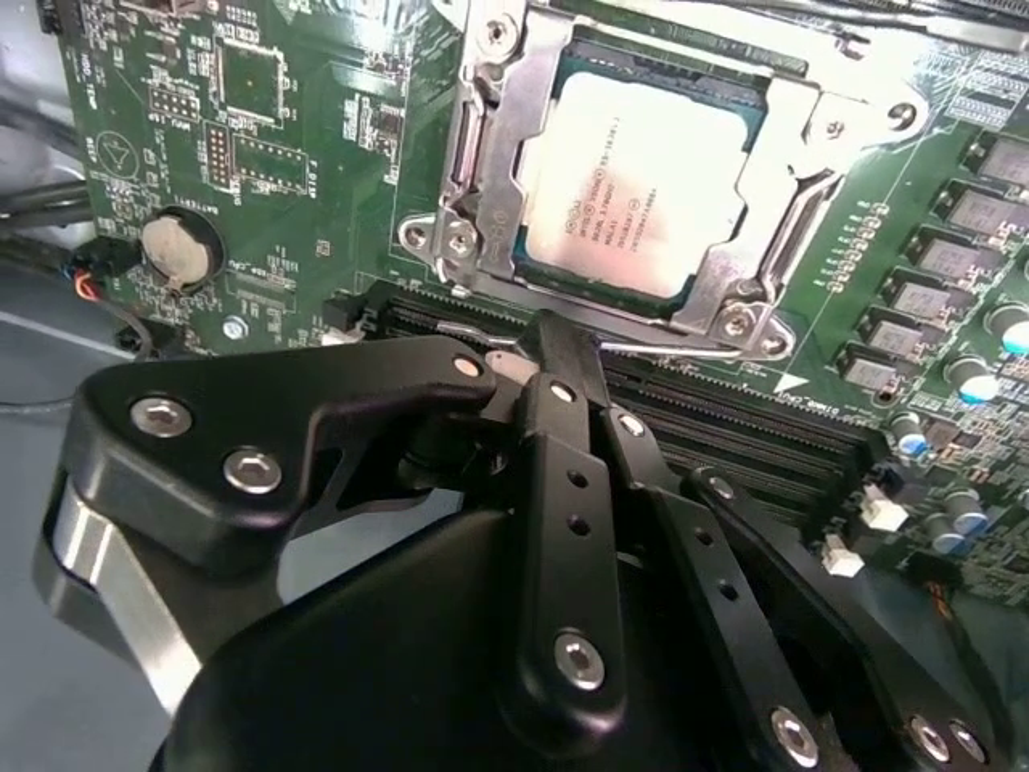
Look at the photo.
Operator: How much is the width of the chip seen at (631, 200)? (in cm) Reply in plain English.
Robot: The breadth of the chip seen at (631, 200) is about 4.9 centimeters.
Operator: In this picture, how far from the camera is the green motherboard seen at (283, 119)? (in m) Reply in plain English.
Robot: Along the camera's viewing axis, the green motherboard seen at (283, 119) is 0.155 meters out.
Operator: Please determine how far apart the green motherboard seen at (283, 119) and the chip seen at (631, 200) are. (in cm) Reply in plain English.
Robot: Going straight from the green motherboard seen at (283, 119) to the chip seen at (631, 200) covers 8.7 centimeters.
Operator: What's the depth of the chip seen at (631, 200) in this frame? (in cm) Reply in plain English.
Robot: The range from the camera to the chip seen at (631, 200) is 14.0 centimeters.
